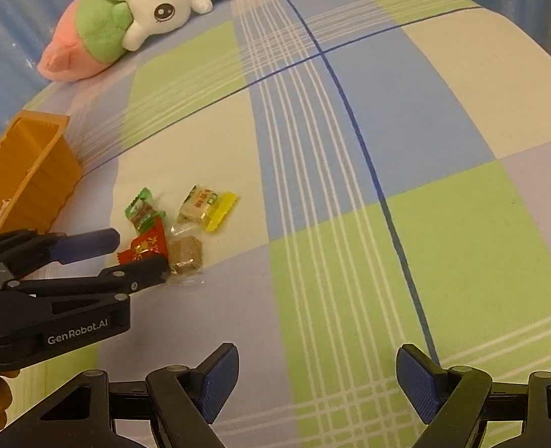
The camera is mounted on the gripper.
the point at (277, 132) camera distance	27.8 cm
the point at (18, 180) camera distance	43.5 cm
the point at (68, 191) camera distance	35.9 cm
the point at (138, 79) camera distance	44.3 cm
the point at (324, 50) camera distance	31.3 cm
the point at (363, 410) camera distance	15.7 cm
